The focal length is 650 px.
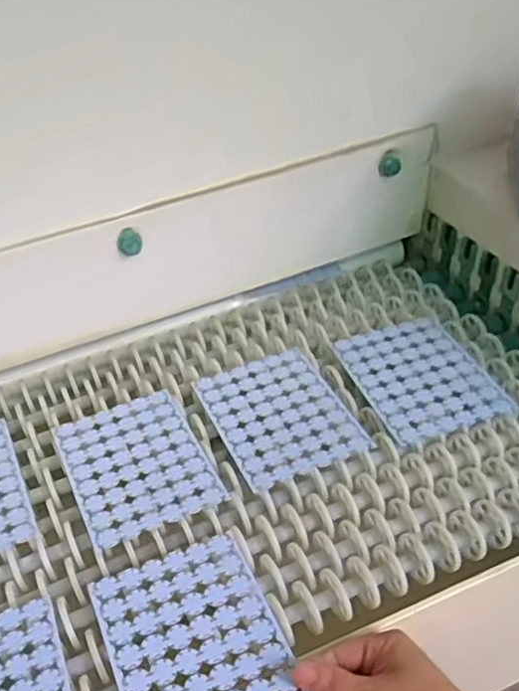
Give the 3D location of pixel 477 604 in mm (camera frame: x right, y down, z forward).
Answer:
(289, 342, 815)

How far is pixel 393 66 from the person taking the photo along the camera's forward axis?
73.9 centimetres

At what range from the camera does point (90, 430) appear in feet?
1.961

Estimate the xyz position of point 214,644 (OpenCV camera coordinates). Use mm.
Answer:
(-31, 206, 416)

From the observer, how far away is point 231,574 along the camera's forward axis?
1.512 feet

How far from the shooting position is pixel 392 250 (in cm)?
82.7

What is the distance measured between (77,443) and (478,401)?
36.8 centimetres

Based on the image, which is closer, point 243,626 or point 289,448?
point 243,626

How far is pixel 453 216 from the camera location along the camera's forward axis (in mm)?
746

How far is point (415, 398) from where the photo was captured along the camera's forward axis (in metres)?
0.607

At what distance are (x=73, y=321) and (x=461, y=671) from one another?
660 mm

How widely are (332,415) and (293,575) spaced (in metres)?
0.164

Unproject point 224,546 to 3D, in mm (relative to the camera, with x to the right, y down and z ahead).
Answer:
(-27, 155, 479)

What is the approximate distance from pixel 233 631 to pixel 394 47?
60.5 centimetres

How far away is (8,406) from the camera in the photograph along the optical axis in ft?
2.136

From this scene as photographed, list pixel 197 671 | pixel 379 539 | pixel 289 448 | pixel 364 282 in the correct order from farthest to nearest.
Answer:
pixel 364 282, pixel 289 448, pixel 379 539, pixel 197 671

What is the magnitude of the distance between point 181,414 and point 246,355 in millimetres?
114

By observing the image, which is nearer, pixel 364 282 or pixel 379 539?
pixel 379 539

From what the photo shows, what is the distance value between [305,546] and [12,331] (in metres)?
0.397

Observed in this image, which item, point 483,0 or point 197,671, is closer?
point 197,671

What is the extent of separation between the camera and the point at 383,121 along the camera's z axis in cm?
74.6

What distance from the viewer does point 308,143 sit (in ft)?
2.484

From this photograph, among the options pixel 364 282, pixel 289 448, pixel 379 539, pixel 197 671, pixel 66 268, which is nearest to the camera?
pixel 197 671
